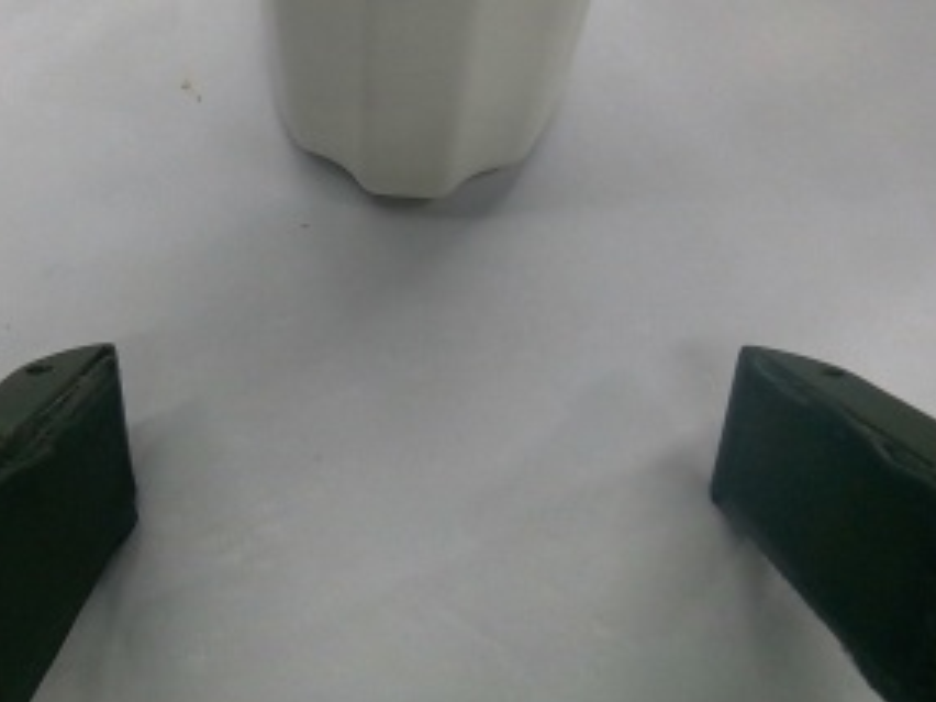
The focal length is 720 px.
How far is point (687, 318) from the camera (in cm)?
11.5
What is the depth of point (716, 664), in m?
0.094
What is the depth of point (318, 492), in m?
0.103
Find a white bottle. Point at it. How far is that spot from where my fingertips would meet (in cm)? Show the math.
Where the fingertips would meet: pixel (443, 408), depth ≈ 11.2 cm
White bottle: pixel (420, 80), depth ≈ 9.9 cm
Ahead = object depth - fingertip depth = 9.9 - 11.2 = -1.3 cm
Right of the fingertips ≈ -0.4 cm
Down from the fingertips ≈ -4.6 cm
Straight-line distance = √(ahead² + right² + down²) = √((-1.3)² + (-0.4)² + (-4.6)²) = 4.8 cm
